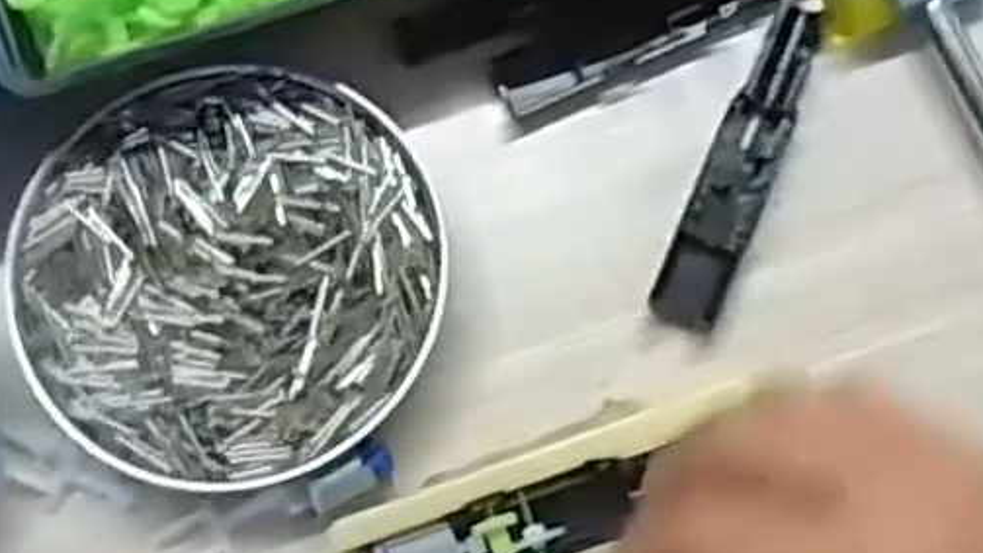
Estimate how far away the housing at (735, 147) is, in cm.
42.5
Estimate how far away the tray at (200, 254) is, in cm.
40.4
